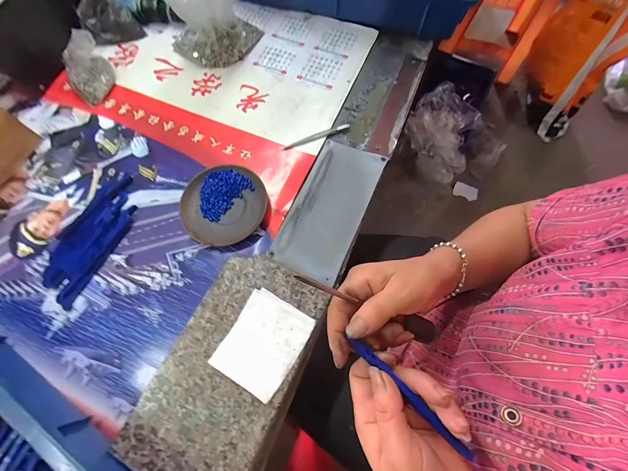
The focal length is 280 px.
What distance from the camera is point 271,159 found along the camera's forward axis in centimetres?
41.0

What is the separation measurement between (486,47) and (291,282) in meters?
1.61

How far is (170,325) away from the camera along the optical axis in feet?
1.11

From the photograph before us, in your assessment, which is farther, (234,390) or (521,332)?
(234,390)

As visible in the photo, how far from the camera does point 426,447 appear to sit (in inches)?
7.88

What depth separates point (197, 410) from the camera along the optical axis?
0.29 metres

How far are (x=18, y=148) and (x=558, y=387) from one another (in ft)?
2.28

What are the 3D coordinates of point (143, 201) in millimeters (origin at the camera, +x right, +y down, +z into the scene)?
(-242, -48, 394)

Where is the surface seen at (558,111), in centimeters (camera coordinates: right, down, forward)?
(96.3, -48.8, 109.7)

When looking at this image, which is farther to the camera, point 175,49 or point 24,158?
point 175,49

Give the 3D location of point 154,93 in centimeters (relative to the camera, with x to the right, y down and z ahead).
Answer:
(-26.1, -23.3, 45.8)

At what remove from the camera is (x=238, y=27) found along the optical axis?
0.46 meters

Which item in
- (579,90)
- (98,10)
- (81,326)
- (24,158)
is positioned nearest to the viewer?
(81,326)

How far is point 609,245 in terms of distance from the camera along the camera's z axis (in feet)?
0.70

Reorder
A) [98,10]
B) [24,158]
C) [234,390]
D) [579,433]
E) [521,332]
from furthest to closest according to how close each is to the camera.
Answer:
[98,10] > [24,158] > [234,390] > [521,332] > [579,433]

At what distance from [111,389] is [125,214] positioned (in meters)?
0.22

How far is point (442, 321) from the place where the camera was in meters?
0.38

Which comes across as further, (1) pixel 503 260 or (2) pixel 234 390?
(1) pixel 503 260

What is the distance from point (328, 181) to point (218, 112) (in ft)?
0.70

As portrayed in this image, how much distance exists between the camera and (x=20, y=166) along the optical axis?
41.3 cm

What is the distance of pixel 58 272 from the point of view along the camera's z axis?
1.183ft

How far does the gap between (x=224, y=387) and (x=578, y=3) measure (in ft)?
4.84

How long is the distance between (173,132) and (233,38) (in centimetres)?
18.8
